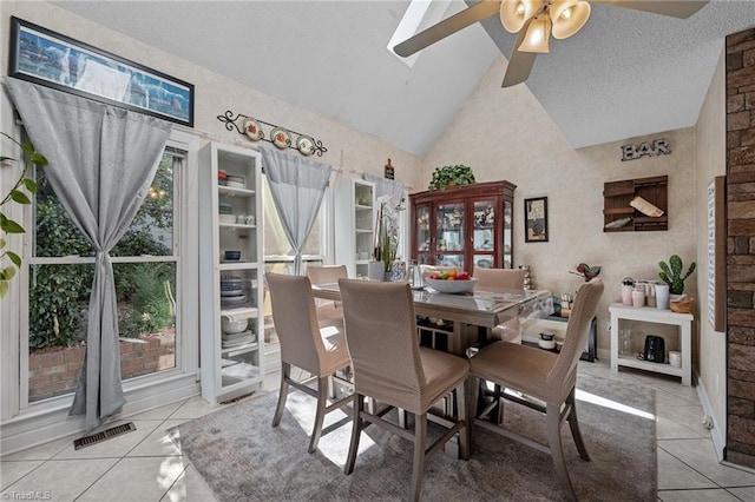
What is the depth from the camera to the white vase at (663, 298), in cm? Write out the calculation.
Opposite edges: (661, 284), (663, 309)
Real span across the line of sight ≈ 23.5 cm
Span in the image = √((663 - 661)² + (309 - 284)²) = 25 px
Focal length ≈ 310 px
Distance from the camera = focal length · real span / span in the image = 310 · 23.5 / 25 = 291.4 cm
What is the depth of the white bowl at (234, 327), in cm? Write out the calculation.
Opposite edges: (221, 326), (247, 327)
Real span across the line of sight ≈ 20.9 cm
Span in the image = √((247 - 221)² + (327 - 326)²) = 26 px
Distance from the camera = focal length · real span / span in the image = 310 · 20.9 / 26 = 249.2 cm
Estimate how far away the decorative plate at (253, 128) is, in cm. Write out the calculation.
Opposite edges: (253, 119), (253, 140)
Real span across the line of sight ≈ 19.5 cm
Span in the image = 140 - 119 = 21 px
Distance from the camera = focal length · real span / span in the image = 310 · 19.5 / 21 = 287.9 cm
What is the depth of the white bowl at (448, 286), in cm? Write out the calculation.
Opposite edges: (426, 284), (474, 285)
Real span across the line of sight ≈ 29.1 cm
Span in the image = √((474 - 426)² + (285 - 284)²) = 48 px
Distance from the camera = focal length · real span / span in the image = 310 · 29.1 / 48 = 187.9 cm
